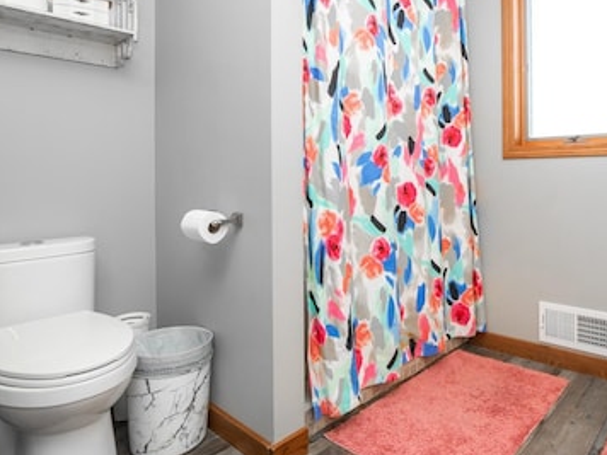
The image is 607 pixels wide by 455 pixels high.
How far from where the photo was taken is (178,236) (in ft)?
6.46

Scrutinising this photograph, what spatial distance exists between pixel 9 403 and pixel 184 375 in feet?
1.58

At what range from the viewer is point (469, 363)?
7.02 feet

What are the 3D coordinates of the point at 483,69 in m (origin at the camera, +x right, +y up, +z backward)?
(0.95, 0.83, -2.14)

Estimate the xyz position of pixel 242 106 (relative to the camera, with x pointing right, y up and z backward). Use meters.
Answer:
(-0.19, 0.41, -1.53)

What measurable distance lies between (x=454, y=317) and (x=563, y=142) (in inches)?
40.0

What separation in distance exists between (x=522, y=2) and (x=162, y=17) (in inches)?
67.0

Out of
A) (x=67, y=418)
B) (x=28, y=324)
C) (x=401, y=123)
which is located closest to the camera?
(x=67, y=418)

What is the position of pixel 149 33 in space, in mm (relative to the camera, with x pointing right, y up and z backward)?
(-639, 848, -2009)

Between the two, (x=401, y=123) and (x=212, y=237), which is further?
(x=401, y=123)

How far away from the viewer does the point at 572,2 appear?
1841 mm

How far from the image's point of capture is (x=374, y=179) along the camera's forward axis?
71.2 inches

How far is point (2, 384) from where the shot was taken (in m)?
1.31

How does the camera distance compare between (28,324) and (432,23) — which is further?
(432,23)

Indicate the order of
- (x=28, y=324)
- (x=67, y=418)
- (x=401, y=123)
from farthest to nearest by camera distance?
(x=401, y=123)
(x=28, y=324)
(x=67, y=418)

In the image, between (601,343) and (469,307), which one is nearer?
(601,343)

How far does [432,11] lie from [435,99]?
0.44 m

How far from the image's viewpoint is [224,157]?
1.64 metres

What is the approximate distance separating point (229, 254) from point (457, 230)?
115cm

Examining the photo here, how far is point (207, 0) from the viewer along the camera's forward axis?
1.67 meters

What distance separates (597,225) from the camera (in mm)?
1796

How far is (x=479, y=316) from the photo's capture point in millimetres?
2272

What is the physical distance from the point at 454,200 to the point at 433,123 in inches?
15.9
